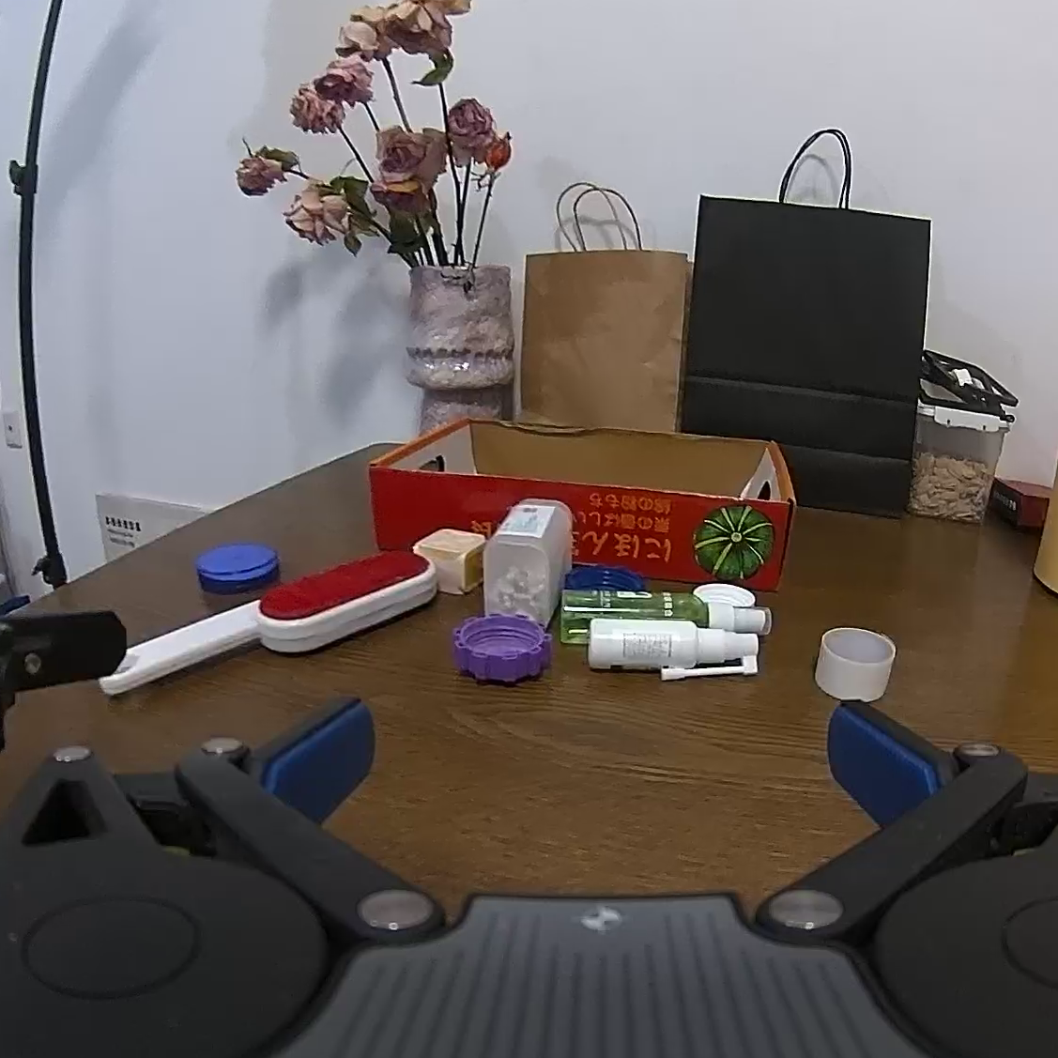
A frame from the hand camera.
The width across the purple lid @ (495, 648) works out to 5.3 cm.
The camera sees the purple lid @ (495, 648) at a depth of 37.9 cm.
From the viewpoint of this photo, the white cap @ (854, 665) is 36.4 cm away.
